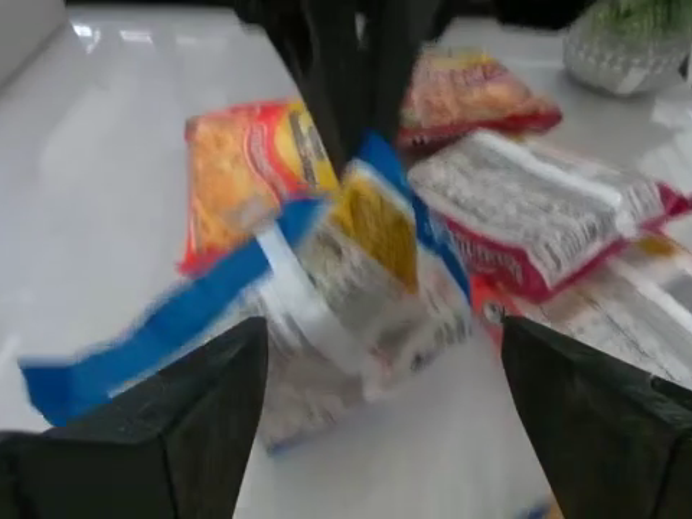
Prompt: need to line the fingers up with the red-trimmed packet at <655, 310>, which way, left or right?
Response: right

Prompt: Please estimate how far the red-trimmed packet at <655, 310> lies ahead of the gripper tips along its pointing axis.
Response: roughly 9.7 cm

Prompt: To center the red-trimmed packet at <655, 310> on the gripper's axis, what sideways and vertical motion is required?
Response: 13.1 cm to the right; 3.7 cm down

